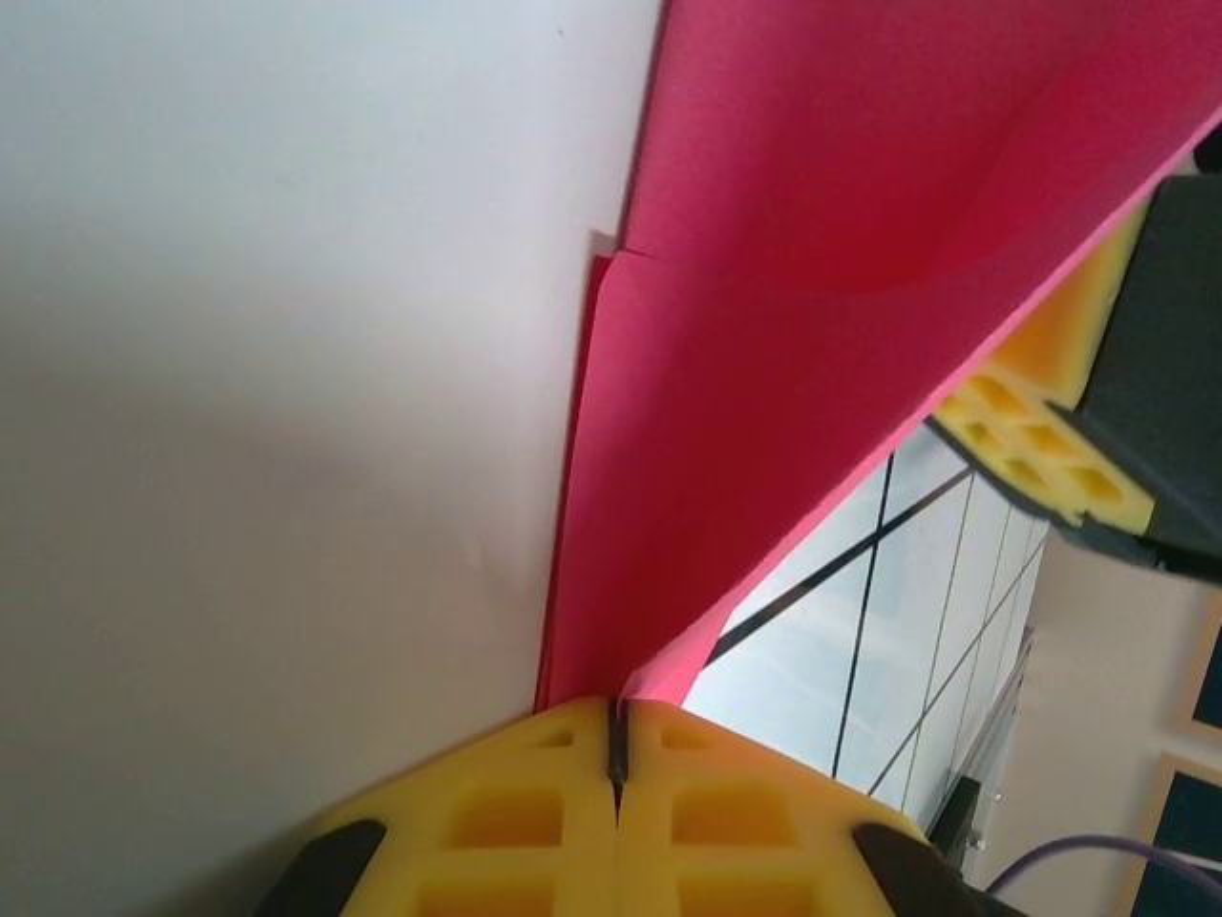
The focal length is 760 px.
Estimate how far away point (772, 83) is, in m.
0.078
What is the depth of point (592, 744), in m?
0.078
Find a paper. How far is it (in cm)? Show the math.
Position in the image: (871, 176)
Edges: (643, 135), (933, 404)
Apparent span = √((933 - 643)² + (404 - 135)²) = 396 px
True span ≈ 4.3 cm
Distance from the camera = focal length · true span / apparent span = 760 · 4.3 / 396 = 8.3 cm
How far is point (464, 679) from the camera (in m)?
0.077
